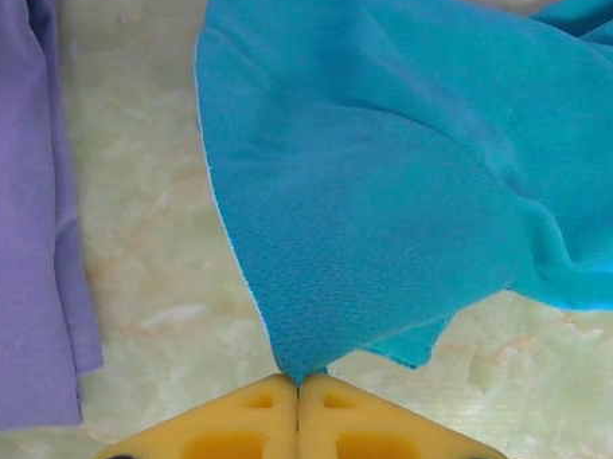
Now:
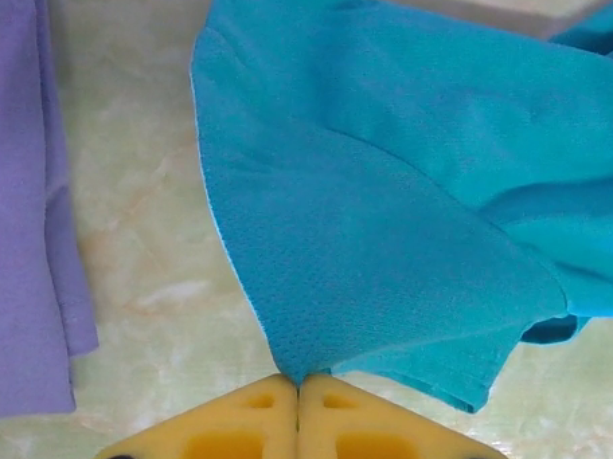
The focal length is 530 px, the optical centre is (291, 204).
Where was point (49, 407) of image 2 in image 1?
[58, 419]
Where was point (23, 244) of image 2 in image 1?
[35, 273]
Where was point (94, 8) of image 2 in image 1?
[101, 58]
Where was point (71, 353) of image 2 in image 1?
[78, 371]
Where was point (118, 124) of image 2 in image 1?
[123, 161]
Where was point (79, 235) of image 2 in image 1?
[88, 263]
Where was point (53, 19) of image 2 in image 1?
[64, 69]
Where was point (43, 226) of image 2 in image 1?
[53, 256]
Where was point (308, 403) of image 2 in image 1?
on the gripper
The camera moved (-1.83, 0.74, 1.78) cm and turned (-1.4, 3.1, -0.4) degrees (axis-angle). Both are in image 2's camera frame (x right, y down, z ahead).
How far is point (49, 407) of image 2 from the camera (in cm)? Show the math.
In image 1: (58, 419)
Lens distortion: small
Corrected for the turn = (58, 419) rotated by (1.4, -3.1, 0.4) degrees = (24, 408)
Parallax in x = 24 - 49 = -25 px
Pixels from centre = 24 - 291 = -267 px
Depth = (focal length × move right - pixels from centre × move ahead) / parallax = (530 × (-1.83) - (-267) × 1.78) / (-25) = (-969.9 - (-475.26)) / (-25) = -494.64 / (-25) = 19.8 cm
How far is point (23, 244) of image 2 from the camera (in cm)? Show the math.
In image 1: (35, 273)
Lens distortion: small
Corrected for the turn = (35, 273) rotated by (1.4, -3.1, 0.4) degrees = (-1, 260)
Parallax in x = -1 - 23 = -24 px
Pixels from centre = -1 - 291 = -292 px
Depth = (focal length × move right - pixels from centre × move ahead) / parallax = (530 × (-1.83) - (-292) × 1.78) / (-24) = (-969.9 - (-519.76)) / (-24) = -450.14 / (-24) = 18.8 cm
